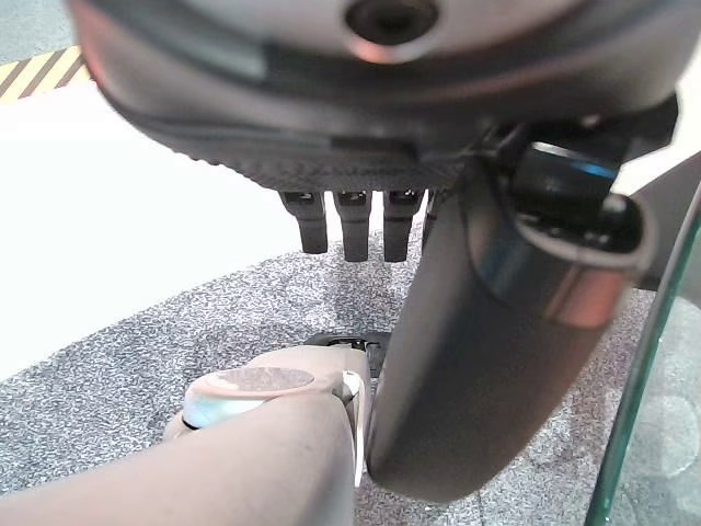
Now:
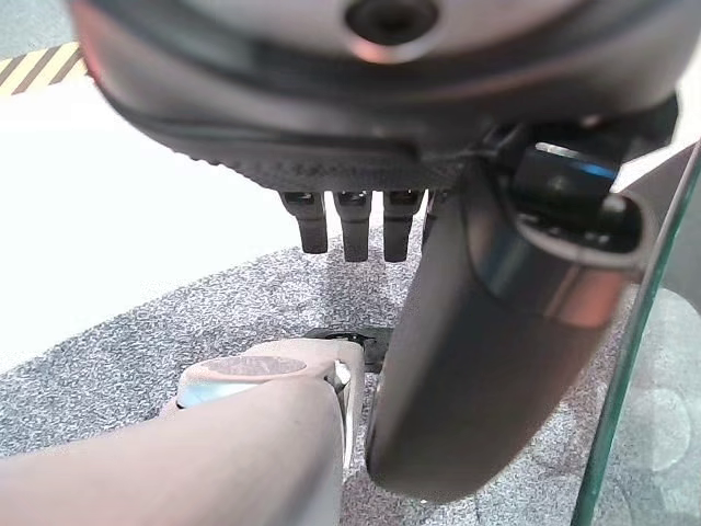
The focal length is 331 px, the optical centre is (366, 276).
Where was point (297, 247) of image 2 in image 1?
[299, 249]
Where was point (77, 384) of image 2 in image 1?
[81, 388]
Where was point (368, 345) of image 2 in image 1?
[372, 351]
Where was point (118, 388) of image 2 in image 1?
[122, 393]
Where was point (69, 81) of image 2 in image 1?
[73, 85]
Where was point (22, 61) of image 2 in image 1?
[28, 65]
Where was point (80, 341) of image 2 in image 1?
[84, 345]
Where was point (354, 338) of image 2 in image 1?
[357, 343]
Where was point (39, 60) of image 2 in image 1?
[45, 64]
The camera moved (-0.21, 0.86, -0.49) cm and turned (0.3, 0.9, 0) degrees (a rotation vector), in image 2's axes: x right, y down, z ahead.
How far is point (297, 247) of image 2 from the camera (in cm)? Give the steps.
Match in image 1: (299, 249)
Lens distortion: small
With the camera's turn undone = (299, 249) rotated by (-0.3, -0.9, 0) degrees = (294, 251)
Disparity in y = 251 - 247 = 4 px, too small to triangulate
Depth: about 50.4 cm
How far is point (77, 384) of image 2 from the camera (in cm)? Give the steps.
Match in image 1: (81, 388)
Lens distortion: small
With the camera's turn undone = (81, 388) rotated by (-0.3, -0.9, 0) degrees = (71, 392)
Disparity in y = 392 - 384 = 8 px, too small to triangulate
Depth: about 43.4 cm
